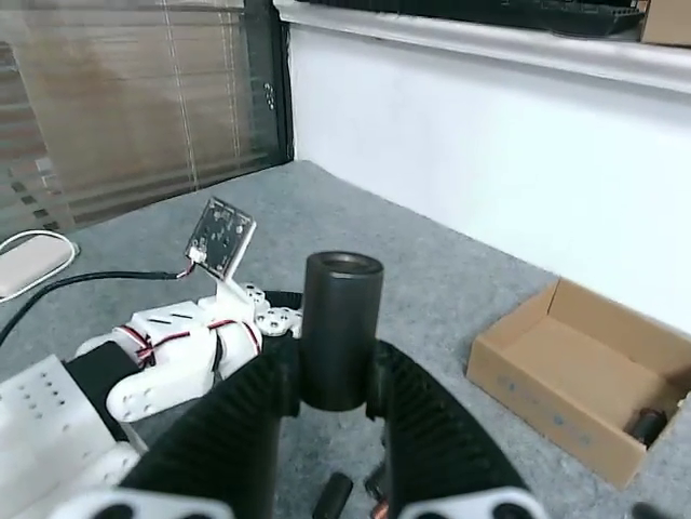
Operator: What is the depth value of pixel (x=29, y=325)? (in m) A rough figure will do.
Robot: About 0.50 m.
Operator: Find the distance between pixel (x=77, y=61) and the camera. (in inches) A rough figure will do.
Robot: About 24 in.
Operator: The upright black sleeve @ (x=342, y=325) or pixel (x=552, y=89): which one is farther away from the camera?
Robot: Pixel (x=552, y=89).
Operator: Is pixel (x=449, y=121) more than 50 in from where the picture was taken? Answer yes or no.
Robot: No.
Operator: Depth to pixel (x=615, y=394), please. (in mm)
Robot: About 440 mm.
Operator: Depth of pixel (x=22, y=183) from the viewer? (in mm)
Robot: About 621 mm.
